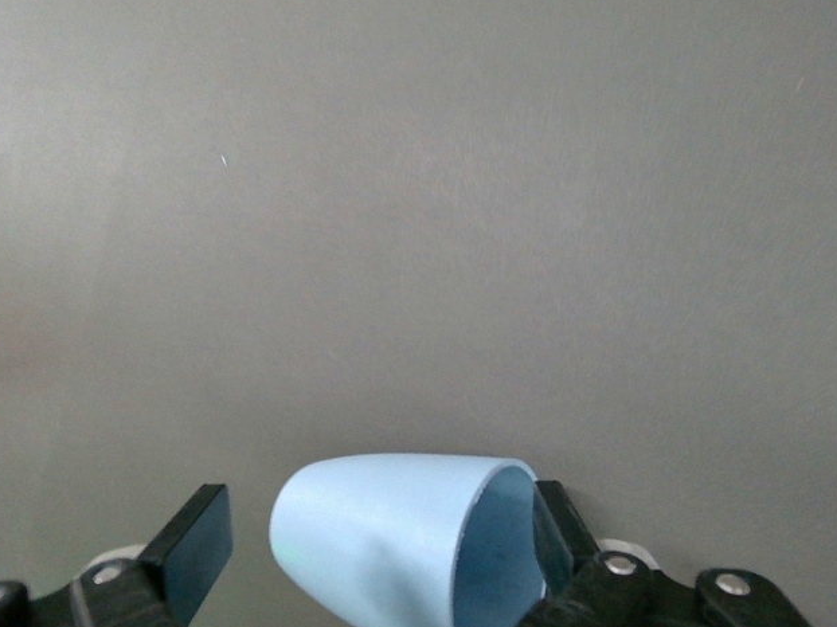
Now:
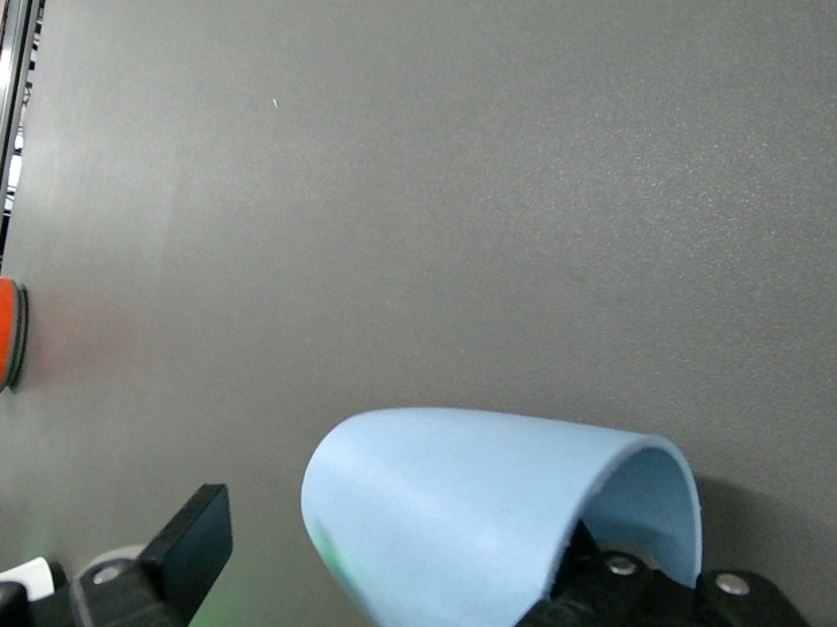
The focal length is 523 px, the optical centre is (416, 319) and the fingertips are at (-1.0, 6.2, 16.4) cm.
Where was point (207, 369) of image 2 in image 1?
[148, 393]
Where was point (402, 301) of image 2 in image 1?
[343, 354]
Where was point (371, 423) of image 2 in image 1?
[324, 469]
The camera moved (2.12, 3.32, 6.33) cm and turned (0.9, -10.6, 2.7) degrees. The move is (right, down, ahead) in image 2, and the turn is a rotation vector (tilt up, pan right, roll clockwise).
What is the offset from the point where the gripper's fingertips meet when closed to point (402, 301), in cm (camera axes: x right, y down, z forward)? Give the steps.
In image 1: (343, 354)
Lens distortion: small
With the camera's turn undone = (343, 354) rotated by (-0.9, 10.6, -2.7) degrees = (442, 363)
Disparity in y = 363 − 301 = 62 px
Pixels from centre = 363 − 319 = 44 px
Depth = (focal length × move down − pixels from centre × move ahead) ÷ disparity = (523 × 3.32 − 44 × 6.33) ÷ 62 = (1736.36 − 278.52) ÷ 62 = 1457.84 ÷ 62 = 23.5 cm
Right of the camera = (x − centre x) × depth ÷ focal length = (402 − 416) × 23.5 ÷ 523 = -0.6 cm
Down from the camera = (y − centre y) × depth ÷ focal length = (301 − 319) × 23.5 ÷ 523 = -0.8 cm
Offset = (right, down, depth) − fingertips = (-0.6, -0.8, 23.5) − (-1.0, 6.2, 16.4) = (0.4, -7.0, 7.1) cm
Between the fingers? no
